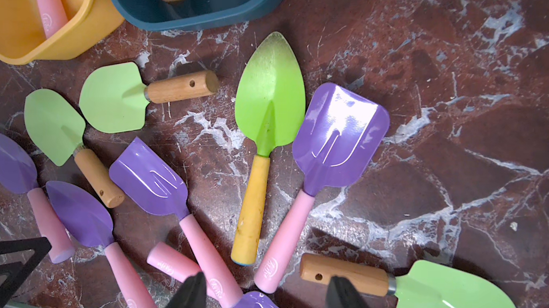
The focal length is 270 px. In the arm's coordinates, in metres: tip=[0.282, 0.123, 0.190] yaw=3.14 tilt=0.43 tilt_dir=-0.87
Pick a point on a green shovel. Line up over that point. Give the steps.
Green shovel: at (272, 89)
Where the gripper would land: (318, 164)
Gap right in the picture ≈ -0.047 m
Gap up in the picture ≈ 0.068 m
Picture right, in the arm's axes = (cos(yaw), sin(yaw)) = (cos(3.14), sin(3.14)) = (-1.000, 0.002)
Picture up, in the arm's axes = (-sin(yaw), cos(yaw)) = (-0.002, -1.000)
Move = gap right × picture right + gap up × picture up = -0.047 × (-1.000, 0.002) + 0.068 × (-0.002, -1.000) = (0.047, -0.068) m
Goal = tip + move = (0.282, 0.123) + (0.047, -0.068) = (0.329, 0.055) m
Length of the move = √(0.047² + (-0.068)²) = 0.083 m
Lined up before moving (within 0.02 m)? 0.083 ≥ 0.02, so no
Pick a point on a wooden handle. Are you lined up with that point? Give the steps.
Wooden handle: at (197, 84)
Where the gripper would land: (318, 164)
Gap right in the picture ≈ -0.112 m
Gap up in the picture ≈ 0.072 m
Picture right, in the arm's axes = (cos(yaw), sin(yaw)) = (cos(3.14), sin(3.14)) = (-1.000, 0.002)
Picture up, in the arm's axes = (-sin(yaw), cos(yaw)) = (-0.002, -1.000)
Move = gap right × picture right + gap up × picture up = -0.112 × (-1.000, 0.002) + 0.072 × (-0.002, -1.000) = (0.112, -0.072) m
Goal = tip + move = (0.282, 0.123) + (0.112, -0.072) = (0.394, 0.051) m
Length of the move = √(0.112² + (-0.072)²) = 0.133 m
Lined up (within 0.02 m)? 0.133 ≥ 0.02, so no
